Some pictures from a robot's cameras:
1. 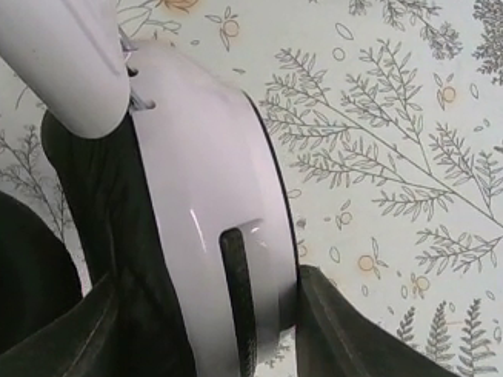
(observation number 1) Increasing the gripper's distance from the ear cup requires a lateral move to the right.
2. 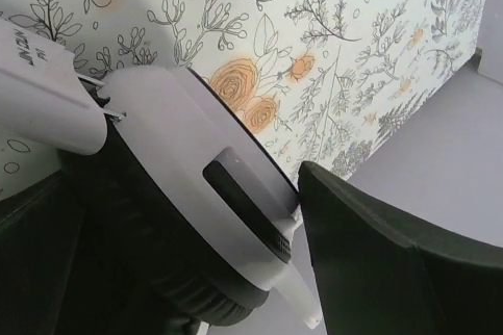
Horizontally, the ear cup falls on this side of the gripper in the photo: left
